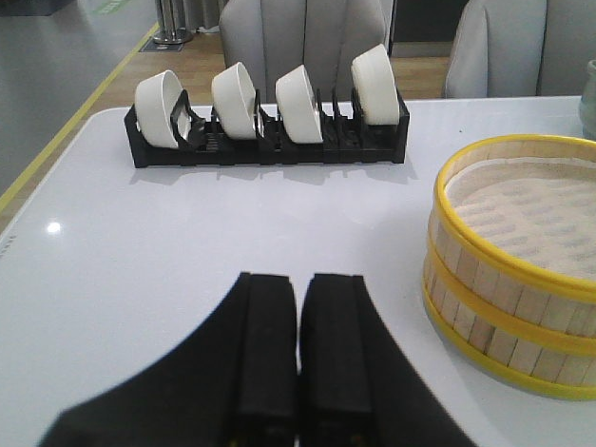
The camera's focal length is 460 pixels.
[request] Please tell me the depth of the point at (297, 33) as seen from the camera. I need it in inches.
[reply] Its depth is about 55.1in.
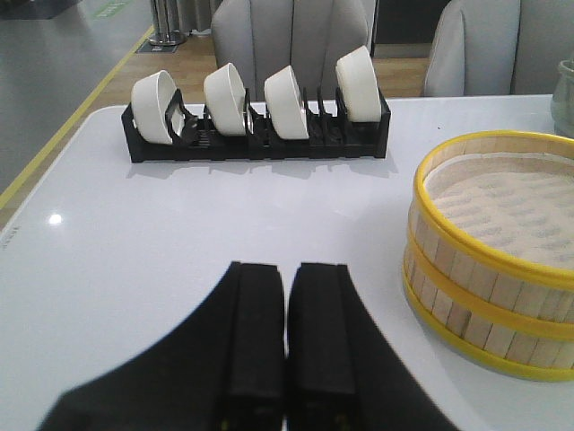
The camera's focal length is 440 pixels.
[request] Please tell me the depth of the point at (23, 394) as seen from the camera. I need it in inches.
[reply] Its depth is about 15.0in.
